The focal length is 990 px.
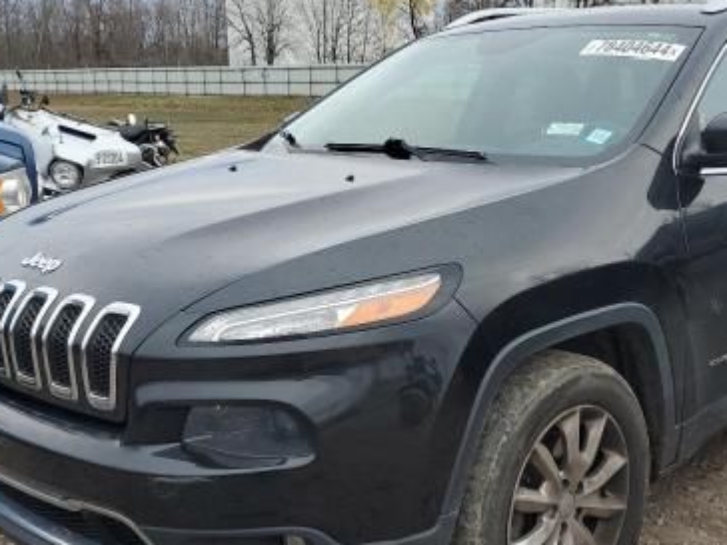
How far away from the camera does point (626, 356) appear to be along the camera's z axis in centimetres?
282

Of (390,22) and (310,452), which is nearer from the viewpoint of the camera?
(310,452)

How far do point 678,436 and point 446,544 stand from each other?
39.8 inches

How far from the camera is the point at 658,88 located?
3.02 m

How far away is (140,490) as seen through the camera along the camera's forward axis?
7.04 ft

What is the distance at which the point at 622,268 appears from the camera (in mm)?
2632

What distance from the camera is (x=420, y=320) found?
2186 mm

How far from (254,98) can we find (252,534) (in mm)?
47613

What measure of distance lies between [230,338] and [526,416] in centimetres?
75

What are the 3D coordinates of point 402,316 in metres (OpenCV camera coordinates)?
(0.09, 0.10, 2.18)

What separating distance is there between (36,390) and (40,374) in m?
0.06

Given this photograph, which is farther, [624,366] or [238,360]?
[624,366]

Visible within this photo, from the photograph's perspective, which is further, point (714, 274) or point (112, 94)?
point (112, 94)

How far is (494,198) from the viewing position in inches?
99.9

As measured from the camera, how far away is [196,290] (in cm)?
223

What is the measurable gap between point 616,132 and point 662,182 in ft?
0.72

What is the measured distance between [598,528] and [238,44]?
81551mm

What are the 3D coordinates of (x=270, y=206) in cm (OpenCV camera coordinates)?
(-24, -17, 265)

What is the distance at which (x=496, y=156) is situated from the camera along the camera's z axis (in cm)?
301

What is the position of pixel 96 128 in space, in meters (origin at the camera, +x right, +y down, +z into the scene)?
(-2.58, -1.39, 9.98)

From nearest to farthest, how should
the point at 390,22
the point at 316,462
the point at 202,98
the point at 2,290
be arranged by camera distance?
the point at 316,462
the point at 2,290
the point at 202,98
the point at 390,22

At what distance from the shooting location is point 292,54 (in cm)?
7744

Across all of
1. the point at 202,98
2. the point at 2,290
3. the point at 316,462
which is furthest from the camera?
the point at 202,98
